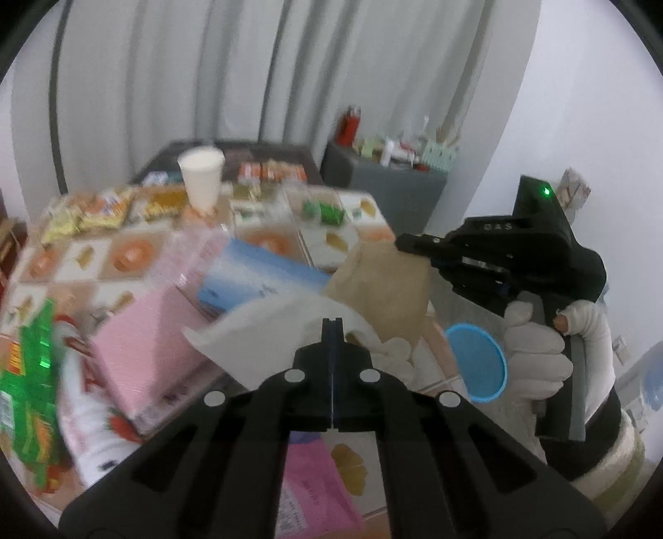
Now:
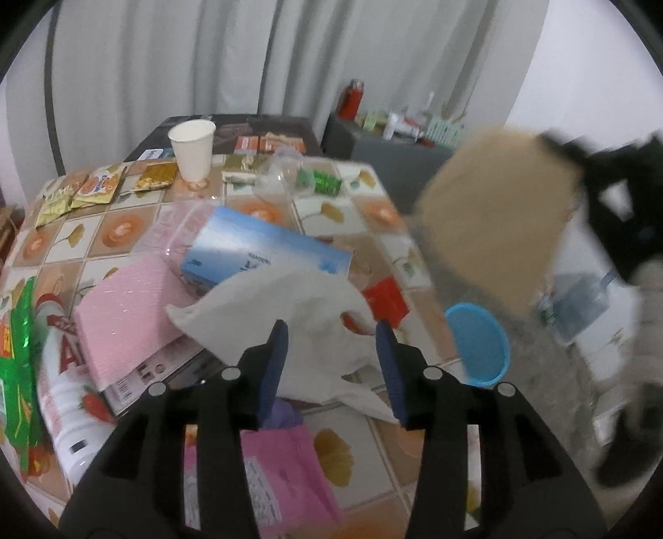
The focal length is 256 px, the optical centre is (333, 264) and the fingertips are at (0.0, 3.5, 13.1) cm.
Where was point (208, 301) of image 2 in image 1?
[223, 324]
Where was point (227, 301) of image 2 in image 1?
[241, 324]
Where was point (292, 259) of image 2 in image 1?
[300, 289]
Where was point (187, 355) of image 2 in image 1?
[209, 377]
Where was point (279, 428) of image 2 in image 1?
[299, 443]
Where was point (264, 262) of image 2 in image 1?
[274, 292]
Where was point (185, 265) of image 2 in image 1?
[201, 295]
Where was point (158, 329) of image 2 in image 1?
[180, 354]
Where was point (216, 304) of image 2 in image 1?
[230, 327]
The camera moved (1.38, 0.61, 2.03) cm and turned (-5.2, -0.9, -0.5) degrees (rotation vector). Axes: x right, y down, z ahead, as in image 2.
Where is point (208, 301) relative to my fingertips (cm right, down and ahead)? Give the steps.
Same point in image 1: (223, 324)
Lens distortion: too large to triangulate
Depth ≈ 14.1 cm
Right of the camera ≈ -7.6 cm
Down from the camera ≈ 2.2 cm
From the fingertips = (right, down, depth) - fingertips = (-7.6, 2.2, 14.1) - (0.0, 3.5, 13.1) = (-7.6, -1.3, 1.0) cm
If I closed now, would that point be between the fingertips? no
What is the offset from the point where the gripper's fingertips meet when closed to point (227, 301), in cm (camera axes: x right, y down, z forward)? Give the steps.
Same point in image 1: (241, 324)
Lens distortion: too large to triangulate
Depth ≈ 14.5 cm
Right of the camera ≈ -6.4 cm
Down from the camera ≈ 2.2 cm
From the fingertips = (right, down, depth) - fingertips = (-6.4, 2.2, 14.5) - (0.0, 3.5, 13.1) = (-6.4, -1.3, 1.4) cm
If I closed now, would that point be between the fingertips? no
